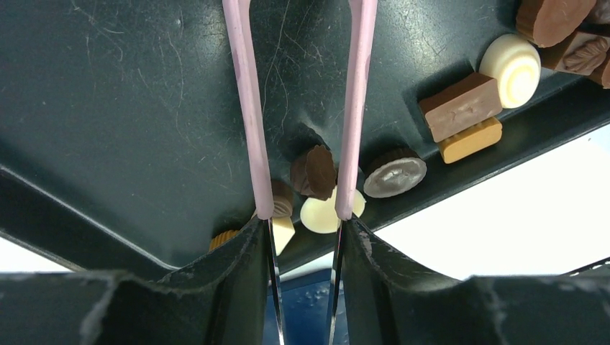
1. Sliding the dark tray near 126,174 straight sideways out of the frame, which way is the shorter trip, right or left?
Left
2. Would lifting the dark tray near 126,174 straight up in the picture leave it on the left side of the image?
Yes
